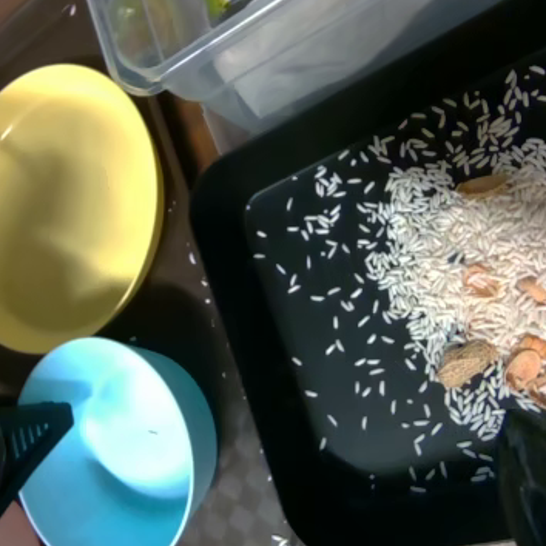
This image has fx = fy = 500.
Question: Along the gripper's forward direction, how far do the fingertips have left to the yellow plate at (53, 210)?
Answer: 24.4cm from the fingertips.

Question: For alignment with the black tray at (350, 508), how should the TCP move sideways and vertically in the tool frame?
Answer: Roughly 5.1cm right and 13.3cm down.

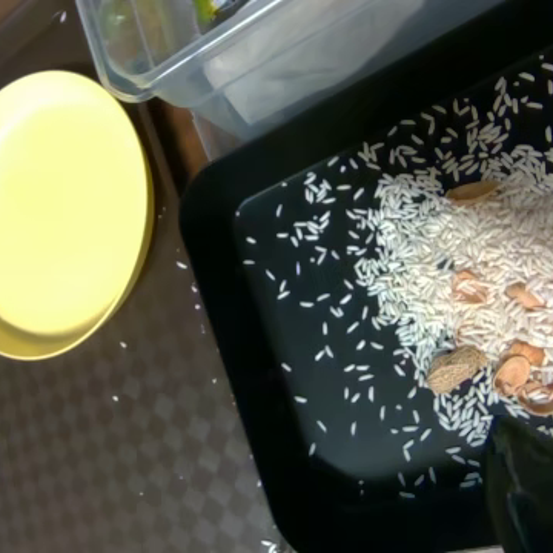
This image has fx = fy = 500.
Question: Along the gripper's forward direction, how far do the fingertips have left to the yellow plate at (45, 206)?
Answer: 24.8cm from the fingertips.

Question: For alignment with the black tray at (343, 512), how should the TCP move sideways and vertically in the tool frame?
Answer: Roughly 5.3cm right and 13.1cm down.

